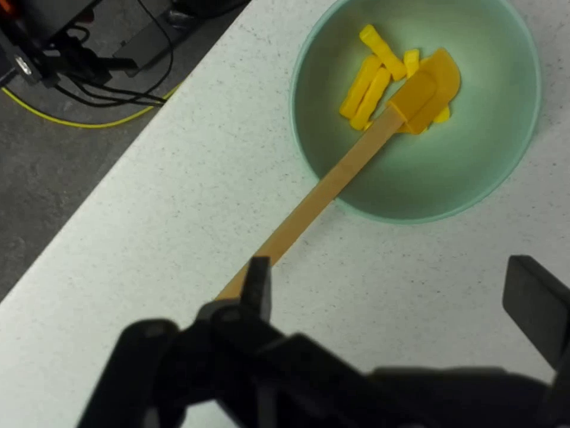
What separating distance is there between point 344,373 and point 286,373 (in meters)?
0.012

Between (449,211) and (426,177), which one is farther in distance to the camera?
(426,177)

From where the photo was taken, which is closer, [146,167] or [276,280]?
[146,167]

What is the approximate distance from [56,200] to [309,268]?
1256mm

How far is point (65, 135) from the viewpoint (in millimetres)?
1369

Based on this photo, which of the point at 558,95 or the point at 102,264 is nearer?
the point at 558,95

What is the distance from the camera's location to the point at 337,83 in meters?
0.357

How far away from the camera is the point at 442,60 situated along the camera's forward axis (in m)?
0.343

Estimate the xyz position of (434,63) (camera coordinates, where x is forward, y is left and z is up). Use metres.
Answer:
(0.341, -0.119, 0.119)

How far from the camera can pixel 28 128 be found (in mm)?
1375

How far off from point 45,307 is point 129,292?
3.66 inches

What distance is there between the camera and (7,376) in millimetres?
502

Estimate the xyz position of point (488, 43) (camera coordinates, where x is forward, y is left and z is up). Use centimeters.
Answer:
(31.7, -15.1, 12.6)

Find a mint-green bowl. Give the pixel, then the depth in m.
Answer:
(478, 154), 0.338 m

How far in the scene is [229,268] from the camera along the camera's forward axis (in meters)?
0.436

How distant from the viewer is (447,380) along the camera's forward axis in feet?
0.304

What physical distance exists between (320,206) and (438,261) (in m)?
0.174

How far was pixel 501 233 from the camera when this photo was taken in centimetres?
40.6
